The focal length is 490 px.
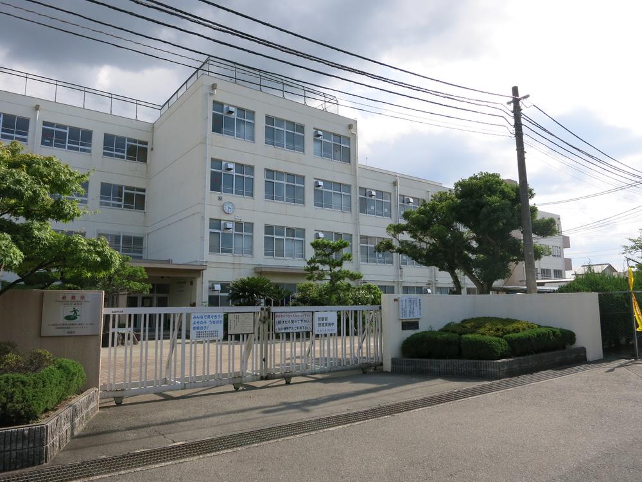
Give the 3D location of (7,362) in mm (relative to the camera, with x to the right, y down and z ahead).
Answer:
(-3731, 1447, 5785)

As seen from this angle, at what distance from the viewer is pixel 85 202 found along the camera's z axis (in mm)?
29547

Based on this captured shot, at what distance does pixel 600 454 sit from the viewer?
514 centimetres

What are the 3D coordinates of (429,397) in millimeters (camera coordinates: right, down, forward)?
(1855, 2680, 8336)

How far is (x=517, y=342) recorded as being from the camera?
10891 mm

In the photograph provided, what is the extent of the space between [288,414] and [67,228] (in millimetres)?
24406

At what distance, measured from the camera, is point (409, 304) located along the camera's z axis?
11.9 metres

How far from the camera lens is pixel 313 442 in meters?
5.82

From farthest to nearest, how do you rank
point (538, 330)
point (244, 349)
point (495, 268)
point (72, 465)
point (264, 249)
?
point (264, 249) → point (495, 268) → point (538, 330) → point (244, 349) → point (72, 465)

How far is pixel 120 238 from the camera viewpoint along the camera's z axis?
100 feet

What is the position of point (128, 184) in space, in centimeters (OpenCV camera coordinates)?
(-1233, -364, 3119)

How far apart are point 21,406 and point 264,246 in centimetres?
2307

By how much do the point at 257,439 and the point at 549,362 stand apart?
8171 mm

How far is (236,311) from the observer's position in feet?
30.4

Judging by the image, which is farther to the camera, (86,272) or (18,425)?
(86,272)

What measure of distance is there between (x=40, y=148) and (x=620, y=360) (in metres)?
29.6

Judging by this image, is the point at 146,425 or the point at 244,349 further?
the point at 244,349

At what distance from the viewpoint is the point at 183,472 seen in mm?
4875

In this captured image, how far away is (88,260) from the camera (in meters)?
6.97

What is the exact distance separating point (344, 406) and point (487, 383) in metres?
3.37

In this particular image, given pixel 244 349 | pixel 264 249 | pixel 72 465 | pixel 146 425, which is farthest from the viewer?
pixel 264 249

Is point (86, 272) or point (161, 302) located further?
point (161, 302)

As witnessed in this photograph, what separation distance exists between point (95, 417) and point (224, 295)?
63.8ft
